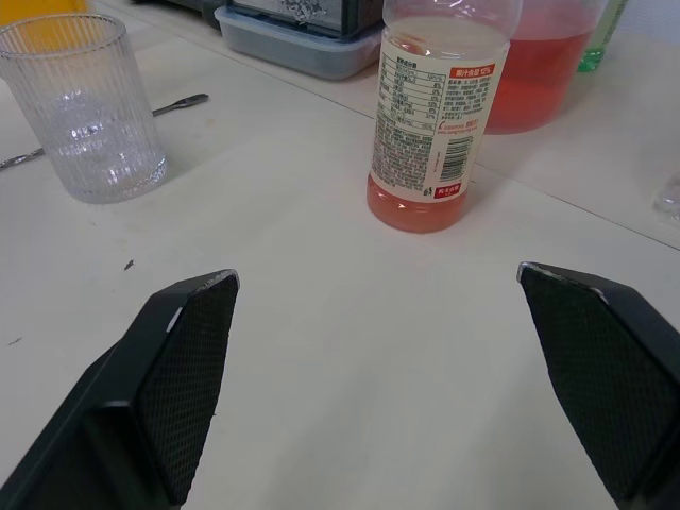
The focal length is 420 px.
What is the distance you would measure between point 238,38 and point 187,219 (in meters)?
0.253

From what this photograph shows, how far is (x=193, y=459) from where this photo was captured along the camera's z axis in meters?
0.075

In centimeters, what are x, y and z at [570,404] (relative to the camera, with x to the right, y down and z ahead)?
(4.6, 3.1, 8.2)

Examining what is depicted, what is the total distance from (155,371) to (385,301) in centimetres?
16.5

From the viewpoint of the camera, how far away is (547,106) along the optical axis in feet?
1.096

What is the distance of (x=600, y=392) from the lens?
0.072 metres

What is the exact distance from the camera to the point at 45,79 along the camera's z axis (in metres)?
0.212

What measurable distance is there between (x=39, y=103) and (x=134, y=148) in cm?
5.2

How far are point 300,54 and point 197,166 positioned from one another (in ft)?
0.539

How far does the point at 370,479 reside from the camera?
0.506 feet

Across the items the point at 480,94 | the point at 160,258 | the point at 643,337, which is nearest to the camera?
the point at 643,337

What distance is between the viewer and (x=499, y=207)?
27.4cm

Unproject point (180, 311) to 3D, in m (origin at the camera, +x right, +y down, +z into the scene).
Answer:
(-0.027, 0.010, 0.069)

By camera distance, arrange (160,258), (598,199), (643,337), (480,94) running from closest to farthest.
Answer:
1. (643,337)
2. (480,94)
3. (160,258)
4. (598,199)

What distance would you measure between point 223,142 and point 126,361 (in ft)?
0.943

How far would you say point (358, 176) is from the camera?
0.967 feet

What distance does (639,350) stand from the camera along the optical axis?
0.206 feet

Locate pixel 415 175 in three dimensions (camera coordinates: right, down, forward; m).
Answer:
(0.042, -0.041, 0.229)

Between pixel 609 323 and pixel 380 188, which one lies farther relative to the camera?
pixel 380 188

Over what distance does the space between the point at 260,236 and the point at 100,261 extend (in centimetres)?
9.0

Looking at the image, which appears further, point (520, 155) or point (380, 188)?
point (520, 155)

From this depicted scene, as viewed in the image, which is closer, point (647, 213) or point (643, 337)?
point (643, 337)

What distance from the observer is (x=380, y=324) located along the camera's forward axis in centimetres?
20.6
